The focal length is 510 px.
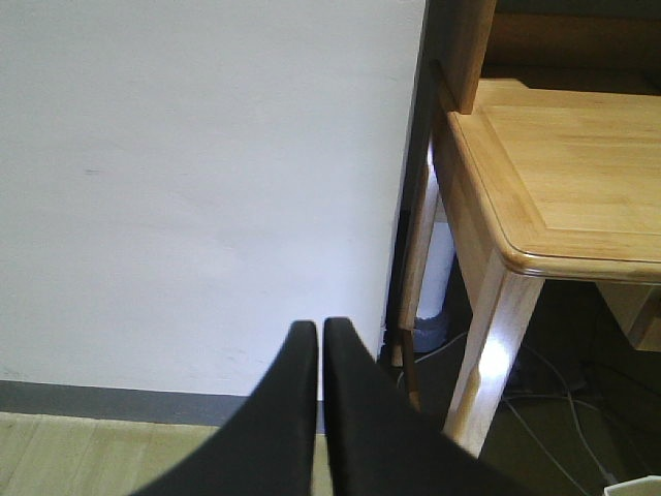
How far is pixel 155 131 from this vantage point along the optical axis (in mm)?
720

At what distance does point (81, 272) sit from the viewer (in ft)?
2.874

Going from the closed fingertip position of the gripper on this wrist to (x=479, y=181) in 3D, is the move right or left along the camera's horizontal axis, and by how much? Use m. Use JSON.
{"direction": "right", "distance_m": 0.172}

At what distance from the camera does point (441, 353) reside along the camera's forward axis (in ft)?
4.372

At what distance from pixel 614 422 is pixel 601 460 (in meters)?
0.118

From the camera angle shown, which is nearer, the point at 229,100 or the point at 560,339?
the point at 229,100

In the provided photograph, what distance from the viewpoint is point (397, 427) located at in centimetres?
7.5

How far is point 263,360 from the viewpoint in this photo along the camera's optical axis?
98.9cm

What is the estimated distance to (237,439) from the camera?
0.071 metres

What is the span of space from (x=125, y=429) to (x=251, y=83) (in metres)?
0.791

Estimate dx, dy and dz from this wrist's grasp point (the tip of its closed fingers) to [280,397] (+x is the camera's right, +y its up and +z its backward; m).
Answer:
(-0.007, 0.002, 0.037)

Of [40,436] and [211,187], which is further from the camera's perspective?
[40,436]

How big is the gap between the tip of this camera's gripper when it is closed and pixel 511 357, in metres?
0.487

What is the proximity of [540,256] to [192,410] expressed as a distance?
852 millimetres

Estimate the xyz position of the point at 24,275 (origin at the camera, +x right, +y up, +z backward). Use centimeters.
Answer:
(-50.6, -8.5, -88.6)

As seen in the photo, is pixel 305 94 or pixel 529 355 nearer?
pixel 305 94

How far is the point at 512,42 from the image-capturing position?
84.4 centimetres

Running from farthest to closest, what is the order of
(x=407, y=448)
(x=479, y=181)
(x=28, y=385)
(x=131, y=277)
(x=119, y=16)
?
(x=28, y=385) > (x=131, y=277) > (x=119, y=16) > (x=479, y=181) > (x=407, y=448)

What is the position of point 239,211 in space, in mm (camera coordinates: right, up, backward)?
(-125, 22, -793)

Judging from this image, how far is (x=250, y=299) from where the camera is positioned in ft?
2.946

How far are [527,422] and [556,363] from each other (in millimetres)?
210

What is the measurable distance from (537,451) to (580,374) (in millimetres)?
269

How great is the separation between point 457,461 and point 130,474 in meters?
1.101

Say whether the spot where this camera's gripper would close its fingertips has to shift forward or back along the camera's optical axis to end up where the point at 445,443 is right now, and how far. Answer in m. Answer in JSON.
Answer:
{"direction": "back", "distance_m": 0.050}

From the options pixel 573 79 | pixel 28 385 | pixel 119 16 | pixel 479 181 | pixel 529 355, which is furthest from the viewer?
pixel 529 355

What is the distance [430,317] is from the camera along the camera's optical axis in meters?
1.322

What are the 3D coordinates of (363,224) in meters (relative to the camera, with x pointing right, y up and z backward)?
(0.067, 0.001, -0.798)
